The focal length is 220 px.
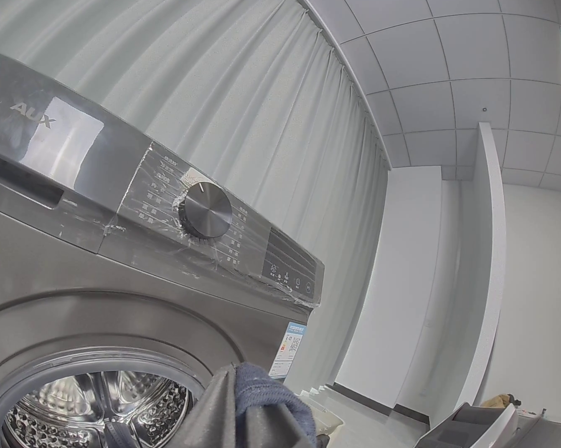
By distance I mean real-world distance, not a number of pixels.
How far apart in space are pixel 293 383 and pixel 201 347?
164.2cm

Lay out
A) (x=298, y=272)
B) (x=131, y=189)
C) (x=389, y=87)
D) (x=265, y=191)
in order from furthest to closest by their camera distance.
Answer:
(x=389, y=87), (x=265, y=191), (x=298, y=272), (x=131, y=189)

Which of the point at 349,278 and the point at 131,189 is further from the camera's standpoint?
the point at 349,278

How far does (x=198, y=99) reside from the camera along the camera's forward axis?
0.823 meters

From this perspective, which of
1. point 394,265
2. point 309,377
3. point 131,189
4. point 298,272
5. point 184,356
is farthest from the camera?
point 394,265

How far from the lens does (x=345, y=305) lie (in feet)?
6.546

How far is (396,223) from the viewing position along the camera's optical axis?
2.620m

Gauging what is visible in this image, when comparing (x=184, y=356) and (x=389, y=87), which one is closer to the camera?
(x=184, y=356)

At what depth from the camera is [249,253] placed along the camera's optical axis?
27.2 cm

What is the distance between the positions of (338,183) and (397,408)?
2.326 metres

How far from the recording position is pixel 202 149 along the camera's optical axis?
83.4 centimetres

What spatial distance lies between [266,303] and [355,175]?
1967 millimetres

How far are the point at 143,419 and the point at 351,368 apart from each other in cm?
229.9

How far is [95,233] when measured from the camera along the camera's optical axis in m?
0.140

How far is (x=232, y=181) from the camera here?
957 millimetres

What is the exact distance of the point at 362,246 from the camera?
2221 mm

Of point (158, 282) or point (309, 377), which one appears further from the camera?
point (309, 377)

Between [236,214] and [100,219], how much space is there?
15.5 centimetres

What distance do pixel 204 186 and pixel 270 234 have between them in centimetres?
12.8

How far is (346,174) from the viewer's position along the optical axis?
187.5 centimetres

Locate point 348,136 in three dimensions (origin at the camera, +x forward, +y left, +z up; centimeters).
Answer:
(192.0, -62.1, 79.1)

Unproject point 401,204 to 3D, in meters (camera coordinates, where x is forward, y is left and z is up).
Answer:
(2.700, -1.560, 0.281)

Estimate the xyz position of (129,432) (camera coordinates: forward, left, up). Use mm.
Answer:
(293, 350, -515)
